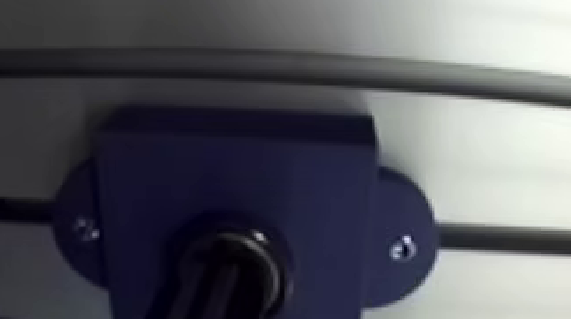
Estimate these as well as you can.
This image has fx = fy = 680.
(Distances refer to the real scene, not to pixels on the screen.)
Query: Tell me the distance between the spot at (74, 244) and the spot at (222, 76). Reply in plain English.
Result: The distance separating the spot at (74, 244) and the spot at (222, 76) is roughly 7.0 centimetres.
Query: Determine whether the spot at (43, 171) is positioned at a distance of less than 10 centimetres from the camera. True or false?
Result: False
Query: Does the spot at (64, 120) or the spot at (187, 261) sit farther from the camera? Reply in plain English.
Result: For the spot at (64, 120) versus the spot at (187, 261), the deeper object is the spot at (64, 120).
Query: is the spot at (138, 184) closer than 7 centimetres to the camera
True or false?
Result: False
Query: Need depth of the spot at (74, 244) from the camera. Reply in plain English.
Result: The depth at the spot at (74, 244) is 20.4 centimetres.
